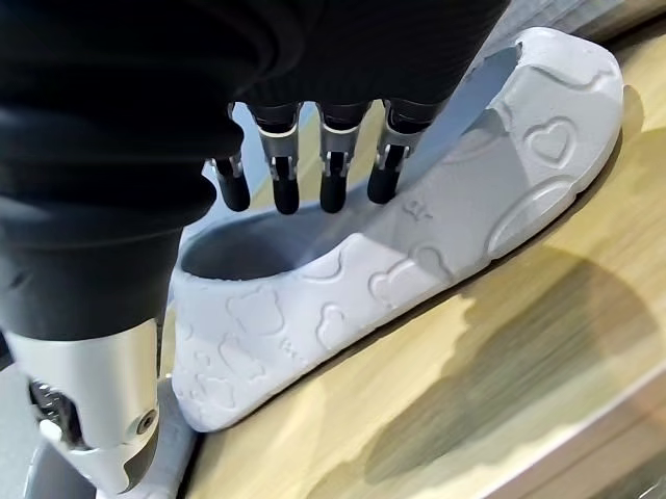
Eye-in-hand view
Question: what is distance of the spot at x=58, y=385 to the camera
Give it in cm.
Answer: 6.8 cm

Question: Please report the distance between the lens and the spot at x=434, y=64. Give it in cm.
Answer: 6.8 cm

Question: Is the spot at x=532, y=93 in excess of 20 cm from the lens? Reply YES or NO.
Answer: NO

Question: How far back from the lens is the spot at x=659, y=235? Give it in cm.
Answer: 7.2 cm

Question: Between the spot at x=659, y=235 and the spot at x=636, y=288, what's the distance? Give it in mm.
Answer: 15 mm

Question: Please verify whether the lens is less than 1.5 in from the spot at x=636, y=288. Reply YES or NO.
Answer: NO

